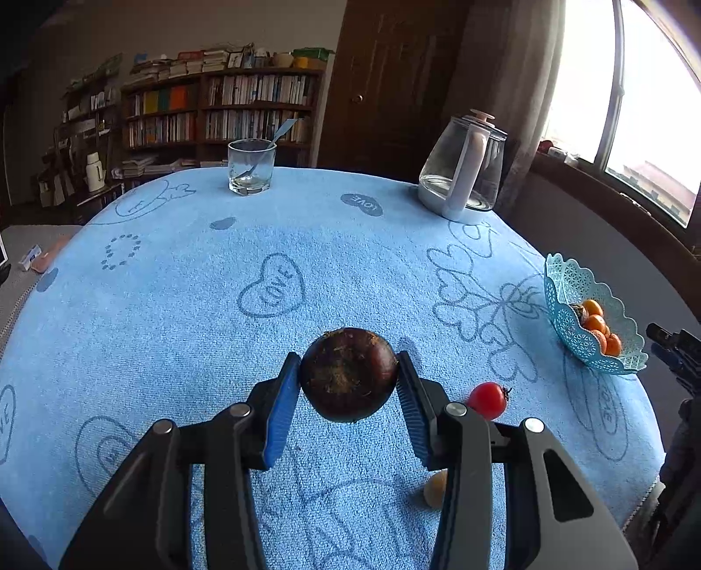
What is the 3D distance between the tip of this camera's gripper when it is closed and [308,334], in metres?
0.077

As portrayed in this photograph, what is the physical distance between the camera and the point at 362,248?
303 millimetres

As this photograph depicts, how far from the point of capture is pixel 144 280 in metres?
0.198

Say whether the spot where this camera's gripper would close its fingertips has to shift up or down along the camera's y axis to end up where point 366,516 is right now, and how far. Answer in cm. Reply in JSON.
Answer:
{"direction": "down", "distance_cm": 8.9}

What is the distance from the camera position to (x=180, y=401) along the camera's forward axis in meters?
0.136

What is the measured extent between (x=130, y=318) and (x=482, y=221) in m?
0.572

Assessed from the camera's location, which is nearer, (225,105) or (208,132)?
(225,105)

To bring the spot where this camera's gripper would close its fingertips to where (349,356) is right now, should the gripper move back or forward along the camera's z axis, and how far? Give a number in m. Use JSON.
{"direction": "back", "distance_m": 0.025}

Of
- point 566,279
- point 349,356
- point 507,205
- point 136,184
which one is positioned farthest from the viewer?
point 136,184

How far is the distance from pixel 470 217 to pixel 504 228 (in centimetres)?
10.8

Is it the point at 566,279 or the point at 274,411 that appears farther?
the point at 566,279

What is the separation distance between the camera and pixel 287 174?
452mm

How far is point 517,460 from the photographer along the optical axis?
0.056m

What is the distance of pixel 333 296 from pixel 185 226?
0.202 meters

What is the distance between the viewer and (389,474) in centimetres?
13.1

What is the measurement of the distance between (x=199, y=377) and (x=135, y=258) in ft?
0.530

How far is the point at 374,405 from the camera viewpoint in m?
0.103

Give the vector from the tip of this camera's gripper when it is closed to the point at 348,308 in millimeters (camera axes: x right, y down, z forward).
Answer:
(1, -18, 100)

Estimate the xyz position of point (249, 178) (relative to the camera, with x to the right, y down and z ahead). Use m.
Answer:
(-0.150, -0.169, 0.369)

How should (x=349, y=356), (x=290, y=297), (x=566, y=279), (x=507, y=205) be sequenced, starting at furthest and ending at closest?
(x=507, y=205)
(x=566, y=279)
(x=290, y=297)
(x=349, y=356)

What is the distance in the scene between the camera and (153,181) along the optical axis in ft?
1.179

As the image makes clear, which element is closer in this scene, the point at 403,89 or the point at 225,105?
the point at 225,105

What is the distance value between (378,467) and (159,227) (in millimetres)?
329

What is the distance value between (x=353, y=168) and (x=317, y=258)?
6.037ft

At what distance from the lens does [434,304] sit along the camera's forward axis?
25.6cm

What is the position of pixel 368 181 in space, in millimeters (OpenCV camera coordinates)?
(41, -210, 494)

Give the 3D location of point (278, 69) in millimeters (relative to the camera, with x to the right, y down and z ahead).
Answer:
(-431, -1379, 1234)
